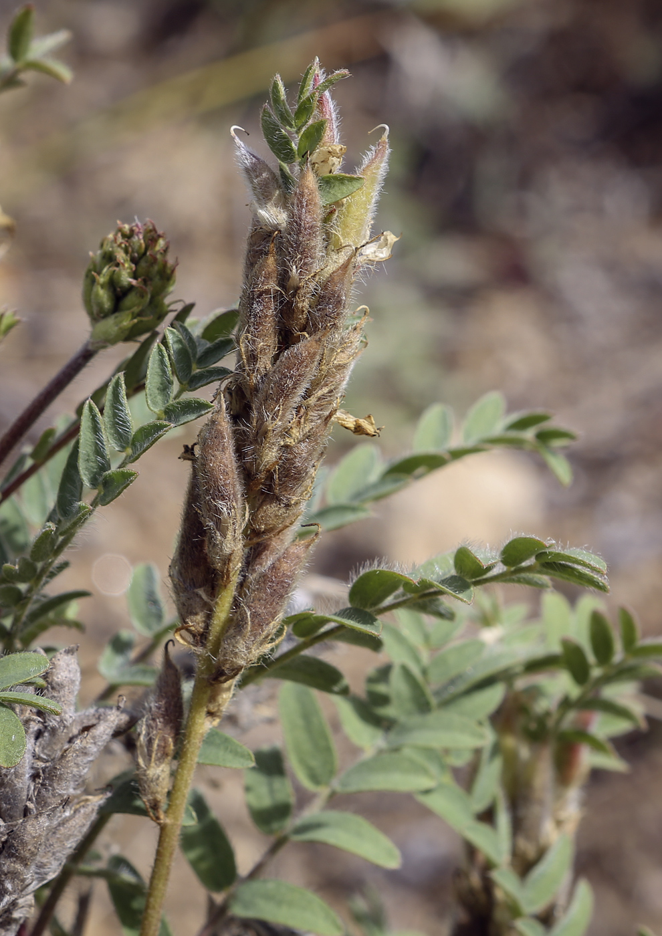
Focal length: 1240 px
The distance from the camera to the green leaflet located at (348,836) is 15.2 cm.
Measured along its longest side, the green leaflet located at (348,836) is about 1.3 cm.
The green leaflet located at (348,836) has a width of 0.4 cm.
